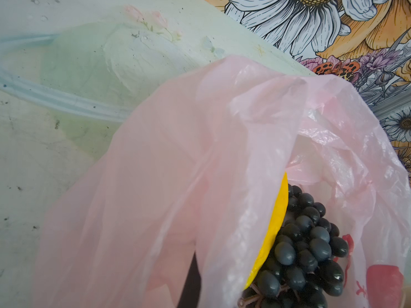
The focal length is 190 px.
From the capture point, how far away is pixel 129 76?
0.212 meters

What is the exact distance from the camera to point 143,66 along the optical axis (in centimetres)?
22.7

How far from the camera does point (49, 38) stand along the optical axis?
0.182m

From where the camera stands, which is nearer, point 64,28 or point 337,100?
point 64,28

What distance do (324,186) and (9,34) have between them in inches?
15.33

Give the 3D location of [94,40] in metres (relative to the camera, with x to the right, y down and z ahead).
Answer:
(-0.123, -0.118, 0.207)

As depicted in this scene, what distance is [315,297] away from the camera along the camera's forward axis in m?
0.161

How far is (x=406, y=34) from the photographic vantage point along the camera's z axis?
469 millimetres

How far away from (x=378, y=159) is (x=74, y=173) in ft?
1.050

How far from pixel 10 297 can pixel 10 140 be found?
97 mm

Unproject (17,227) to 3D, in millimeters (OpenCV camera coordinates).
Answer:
(-123, 45, 124)

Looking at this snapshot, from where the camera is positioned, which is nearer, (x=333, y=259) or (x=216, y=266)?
(x=216, y=266)

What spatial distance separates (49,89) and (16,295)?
14.4 centimetres

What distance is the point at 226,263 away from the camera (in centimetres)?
7.4

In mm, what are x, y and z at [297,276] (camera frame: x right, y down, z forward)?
(79, 99, 163)

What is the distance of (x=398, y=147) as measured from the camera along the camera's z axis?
0.664 meters

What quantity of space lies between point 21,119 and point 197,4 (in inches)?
13.26

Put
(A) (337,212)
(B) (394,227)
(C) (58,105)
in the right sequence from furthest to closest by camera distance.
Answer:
(A) (337,212) > (B) (394,227) > (C) (58,105)

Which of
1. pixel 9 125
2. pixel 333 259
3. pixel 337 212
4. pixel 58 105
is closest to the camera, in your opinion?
pixel 9 125

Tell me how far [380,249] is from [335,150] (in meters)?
0.110

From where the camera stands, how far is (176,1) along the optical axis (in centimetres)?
31.7

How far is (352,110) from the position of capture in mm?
220

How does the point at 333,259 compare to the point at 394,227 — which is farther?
the point at 394,227
